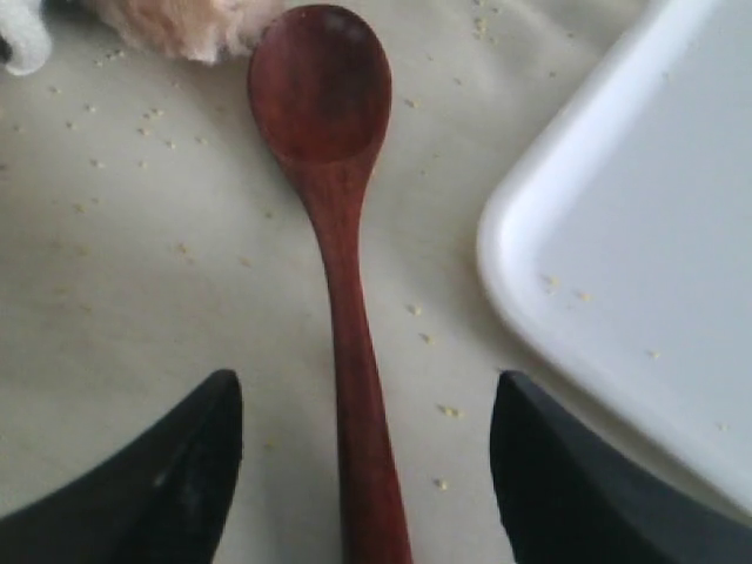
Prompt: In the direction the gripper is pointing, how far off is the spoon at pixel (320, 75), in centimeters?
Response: roughly 7.3cm

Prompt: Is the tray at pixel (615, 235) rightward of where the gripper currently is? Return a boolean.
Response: true

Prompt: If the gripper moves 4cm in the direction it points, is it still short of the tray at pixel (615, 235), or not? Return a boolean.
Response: true

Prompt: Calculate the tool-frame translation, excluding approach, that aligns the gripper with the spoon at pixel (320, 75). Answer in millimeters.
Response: 14mm to the left, 63mm up

